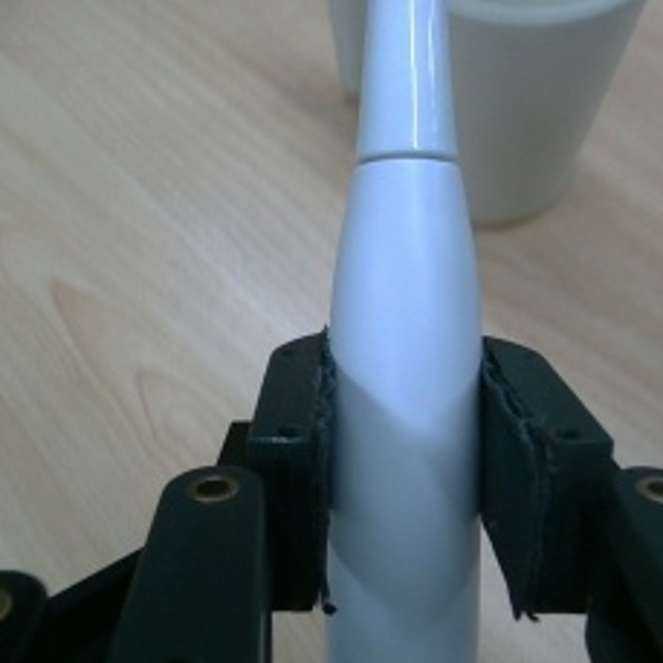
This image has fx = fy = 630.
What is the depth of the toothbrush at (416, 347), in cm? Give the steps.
Real size ≈ 2.2 cm
Endpoints: (331, 347), (479, 347)
Apparent size = 479 - 331 = 148 px
Distance from the camera = focal length · real size / apparent size = 630 · 2.2 / 148 = 9.4 cm
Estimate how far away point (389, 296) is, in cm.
8.9
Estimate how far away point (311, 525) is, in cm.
7.5
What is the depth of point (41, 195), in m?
0.271
